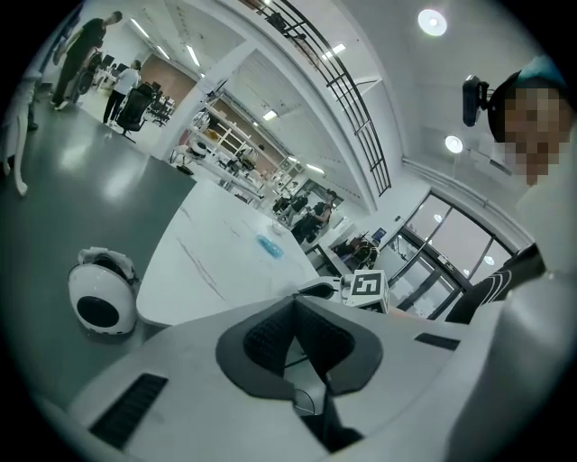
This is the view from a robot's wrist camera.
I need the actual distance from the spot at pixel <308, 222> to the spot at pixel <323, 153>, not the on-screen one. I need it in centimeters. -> 273.0 cm
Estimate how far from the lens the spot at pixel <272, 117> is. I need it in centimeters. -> 328.1 cm
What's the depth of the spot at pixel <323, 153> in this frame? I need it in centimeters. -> 393.0 cm
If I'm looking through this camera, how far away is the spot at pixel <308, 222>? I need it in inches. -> 100.3 in
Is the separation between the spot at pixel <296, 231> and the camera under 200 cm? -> no
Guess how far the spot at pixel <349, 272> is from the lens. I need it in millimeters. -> 1764 mm
